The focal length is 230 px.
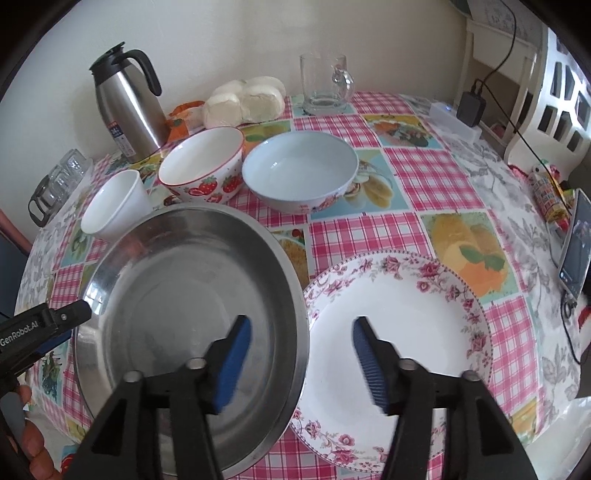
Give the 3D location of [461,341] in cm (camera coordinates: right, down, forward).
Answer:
(14.3, 7.1, 15.3)

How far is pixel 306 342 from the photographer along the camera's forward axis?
0.408 ft

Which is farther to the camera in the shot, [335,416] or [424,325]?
[424,325]

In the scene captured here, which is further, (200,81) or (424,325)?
(200,81)

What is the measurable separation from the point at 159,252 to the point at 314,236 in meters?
0.160

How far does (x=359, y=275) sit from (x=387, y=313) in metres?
0.041

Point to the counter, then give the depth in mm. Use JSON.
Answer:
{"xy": [425, 174], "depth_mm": 258}

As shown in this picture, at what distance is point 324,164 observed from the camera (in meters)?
0.233

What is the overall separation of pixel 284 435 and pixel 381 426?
3.05 inches

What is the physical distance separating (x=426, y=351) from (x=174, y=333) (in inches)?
8.44

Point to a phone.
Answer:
(574, 255)

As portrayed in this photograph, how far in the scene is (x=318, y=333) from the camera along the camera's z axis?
17.4 cm

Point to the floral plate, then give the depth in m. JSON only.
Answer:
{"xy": [406, 332], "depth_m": 0.170}

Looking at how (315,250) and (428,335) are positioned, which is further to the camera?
(315,250)

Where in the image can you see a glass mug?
[325, 85]

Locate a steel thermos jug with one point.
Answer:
[126, 107]

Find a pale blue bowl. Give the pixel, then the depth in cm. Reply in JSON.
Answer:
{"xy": [299, 172], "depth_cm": 23.6}

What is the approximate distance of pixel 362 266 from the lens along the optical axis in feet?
0.600

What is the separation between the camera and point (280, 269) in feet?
0.487

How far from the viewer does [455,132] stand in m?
0.315

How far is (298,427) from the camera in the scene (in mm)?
126

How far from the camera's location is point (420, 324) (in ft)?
0.559

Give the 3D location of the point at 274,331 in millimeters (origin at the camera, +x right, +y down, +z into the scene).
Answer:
(-18, 51, 156)
